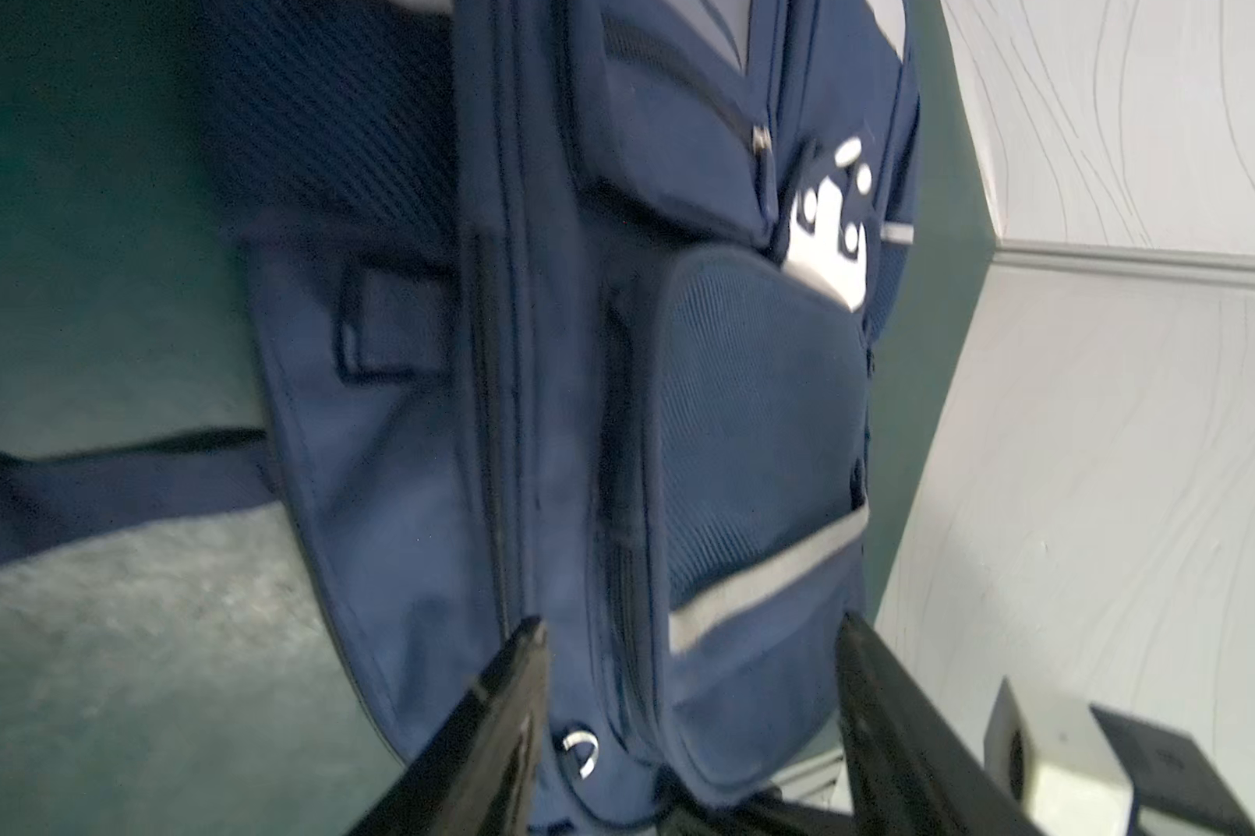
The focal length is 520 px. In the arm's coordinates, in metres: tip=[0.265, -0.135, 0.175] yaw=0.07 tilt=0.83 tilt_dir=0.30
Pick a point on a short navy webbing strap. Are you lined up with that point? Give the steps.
Short navy webbing strap: pixel (72, 506)
Going straight down, the gripper lands at: (475, 486)
Offset right in the image: about -0.079 m
Offset up in the image: about -0.008 m
Image right, in the arm's axes = (cos(yaw), sin(yaw)) = (cos(0.07), sin(0.07)) = (0.998, 0.070)
Image up, in the arm's axes = (-sin(yaw), cos(yaw)) = (-0.070, 0.998)
Move = offset right * image right + offset up * image up = -0.079 * (0.998, 0.070) + (-0.008) * (-0.070, 0.998) = (-0.078, -0.014) m
New position = tip + move = (0.265, -0.135) + (-0.078, -0.014) = (0.187, -0.149) m
Length of the move = sqrt((-0.078)^2 + (-0.014)^2) = 0.079 m
Lined up (within 0.02 m)? 0.079 >= 0.02, so no
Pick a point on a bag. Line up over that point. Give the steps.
Bag: pixel (560, 126)
Going straight down, the gripper lands at: (475, 486)
Offset right in the image: about 0.037 m
Offset up in the image: about 0.091 m
Image right, in the arm's axes = (cos(yaw), sin(yaw)) = (cos(0.07), sin(0.07)) = (0.998, 0.070)
Image up, in the arm's axes = (-sin(yaw), cos(yaw)) = (-0.070, 0.998)
Move = offset right * image right + offset up * image up = 0.037 * (0.998, 0.070) + 0.091 * (-0.070, 0.998) = (0.031, 0.093) m
New position = tip + move = (0.265, -0.135) + (0.031, 0.093) = (0.296, -0.042) m
Length of the move = sqrt(0.031^2 + 0.093^2) = 0.098 m
Lined up before moving (within 0.02 m)? 0.098 >= 0.02, so no
